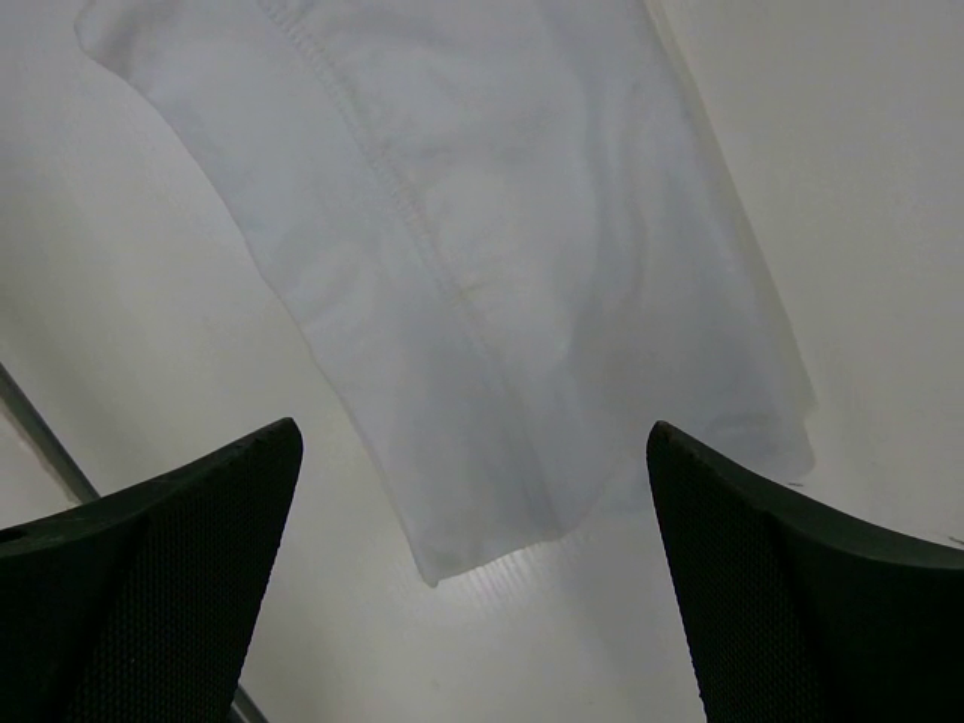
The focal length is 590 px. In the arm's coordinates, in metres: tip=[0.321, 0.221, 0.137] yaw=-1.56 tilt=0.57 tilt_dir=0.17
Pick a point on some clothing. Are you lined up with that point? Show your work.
Clothing: pixel (497, 256)
Spot straight below the gripper: (513, 318)
Gap right in the image: about -0.007 m
Gap up in the image: about 0.027 m
Image right, in the arm's axes = (cos(yaw), sin(yaw)) = (cos(-1.56), sin(-1.56)) = (0.011, -1.000)
Image up, in the arm's axes = (-sin(yaw), cos(yaw)) = (1.000, 0.011)
Move = gap right * image right + gap up * image up = -0.007 * (0.011, -1.000) + 0.027 * (1.000, 0.011) = (0.027, 0.007) m
Goal = tip + move = (0.321, 0.221) + (0.027, 0.007) = (0.348, 0.228) m
Distance to move = sqrt(0.027^2 + 0.007^2) = 0.028 m
Lined up (within 0.02 m)? 0.028 >= 0.02, so no
